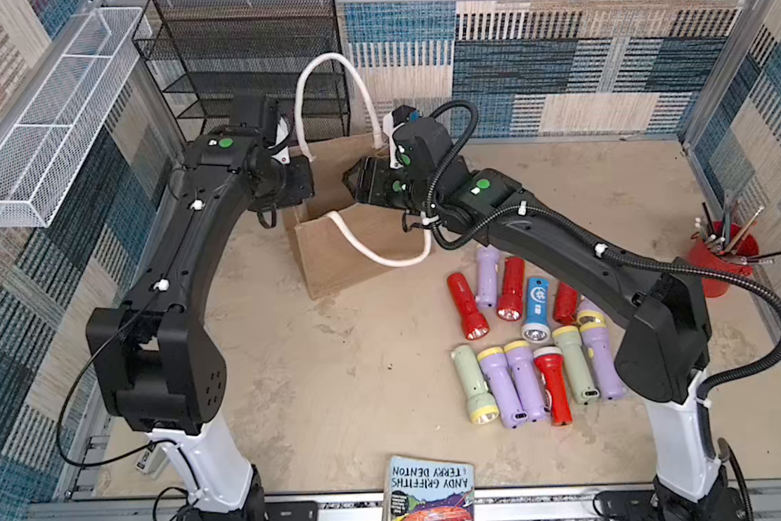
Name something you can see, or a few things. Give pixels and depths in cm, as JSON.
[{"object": "red pen cup", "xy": [749, 243], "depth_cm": 92.7}, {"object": "purple flashlight", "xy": [494, 361], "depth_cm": 87.3}, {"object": "red flashlight lower row", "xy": [549, 360], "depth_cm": 87.2}, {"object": "blue flashlight", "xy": [536, 330], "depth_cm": 90.7}, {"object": "purple flashlight", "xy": [519, 355], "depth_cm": 87.8}]
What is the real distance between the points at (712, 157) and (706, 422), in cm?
78.6
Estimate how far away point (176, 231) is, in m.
0.526
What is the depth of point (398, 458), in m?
0.769
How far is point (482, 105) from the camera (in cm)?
120.2
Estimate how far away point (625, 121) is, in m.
1.248
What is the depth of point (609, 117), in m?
1.235
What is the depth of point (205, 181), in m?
0.573
